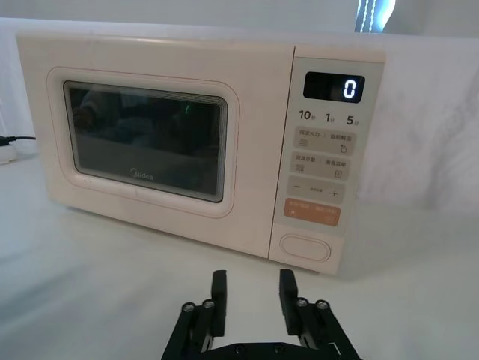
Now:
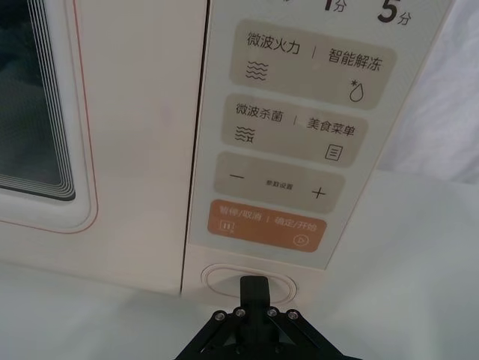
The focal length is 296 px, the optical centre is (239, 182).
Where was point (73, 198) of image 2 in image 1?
[221, 201]
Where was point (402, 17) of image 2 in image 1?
[355, 122]
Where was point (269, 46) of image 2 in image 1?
[307, 134]
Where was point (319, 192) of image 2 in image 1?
[334, 193]
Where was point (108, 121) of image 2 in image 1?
[244, 164]
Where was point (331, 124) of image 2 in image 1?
[335, 162]
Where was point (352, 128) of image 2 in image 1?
[344, 163]
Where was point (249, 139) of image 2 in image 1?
[302, 170]
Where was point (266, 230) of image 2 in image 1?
[311, 214]
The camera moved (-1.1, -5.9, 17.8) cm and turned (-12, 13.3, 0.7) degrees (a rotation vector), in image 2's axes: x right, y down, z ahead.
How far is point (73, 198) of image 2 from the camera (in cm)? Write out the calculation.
In image 1: (221, 201)
Lens distortion: small
Corrected for the turn = (221, 201) rotated by (12, -13.3, -0.7) degrees = (149, 139)
Parallax in x = 149 − 73 = 76 px
Pixels from centre = 149 − 239 = -90 px
Depth = (focal length × move right − pixels from centre × move ahead) ÷ parallax = (296 × (-1.1) − (-90) × 17.8) ÷ 76 = (-325.6 − (-1602)) ÷ 76 = 1276.4 ÷ 76 = 16.8 cm
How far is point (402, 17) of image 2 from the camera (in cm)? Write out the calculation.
In image 1: (355, 122)
Lens distortion: small
Corrected for the turn = (355, 122) rotated by (12, -13.3, -0.7) degrees = (285, 58)
Parallax in x = 285 − 402 = -117 px
Pixels from centre = 285 − 239 = 46 px
Depth = (focal length × move right − pixels from centre × move ahead) ÷ parallax = (296 × (-1.1) − 46 × 17.8) ÷ (-117) = (-325.6 − 818.8) ÷ (-117) = -1144.4 ÷ (-117) = 9.8 cm
